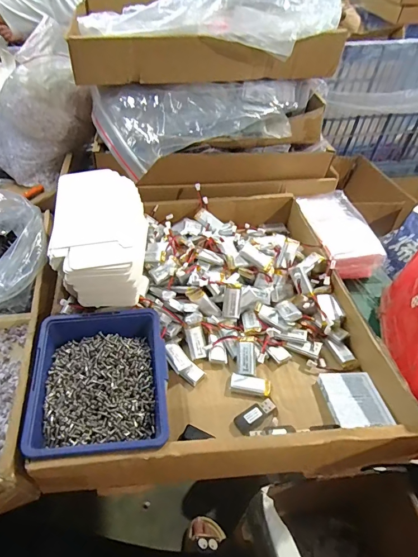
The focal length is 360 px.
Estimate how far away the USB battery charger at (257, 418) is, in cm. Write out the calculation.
Endpoints: (237, 428), (274, 403)
Real span ~ 4.5 cm
Span in pixels = sqrt((274 - 237)**2 + (428 - 403)**2) = 45 px
Depth = focal length * real span / span in pixels = 360 * 4.5 / 45 = 36.0 cm
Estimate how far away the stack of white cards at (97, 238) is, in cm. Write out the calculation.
Endpoints: (99, 169), (99, 307)
Real span ~ 16.7 cm
Span in pixels = 307 - 169 = 138 px
Depth = focal length * real span / span in pixels = 360 * 16.7 / 138 = 43.6 cm
